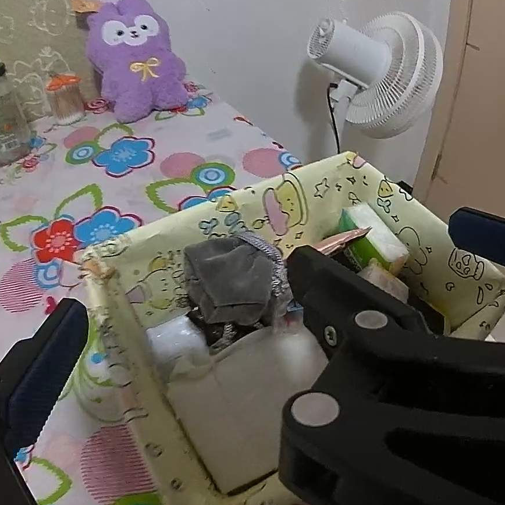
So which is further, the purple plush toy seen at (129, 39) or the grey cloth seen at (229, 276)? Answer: The purple plush toy is more distant.
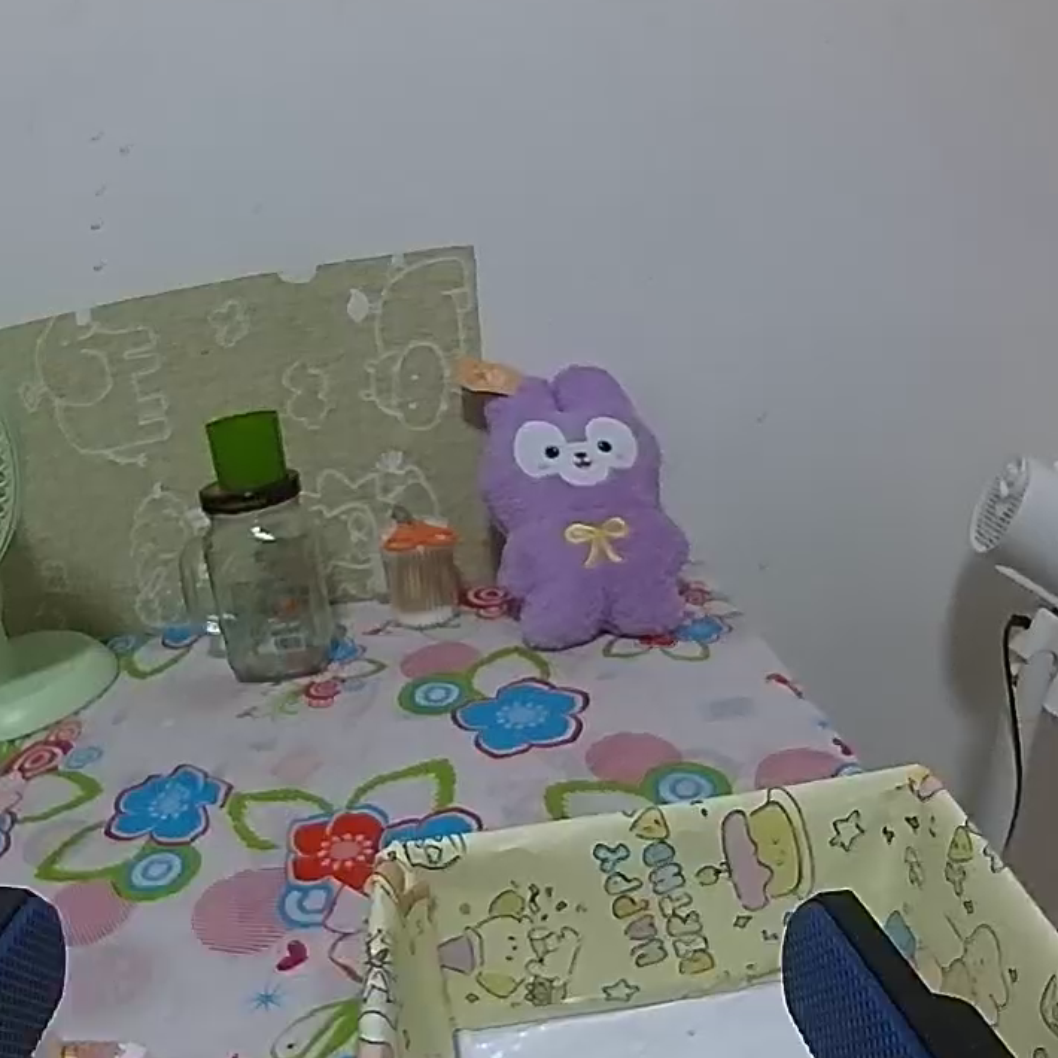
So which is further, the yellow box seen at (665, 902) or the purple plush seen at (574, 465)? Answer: The purple plush is more distant.
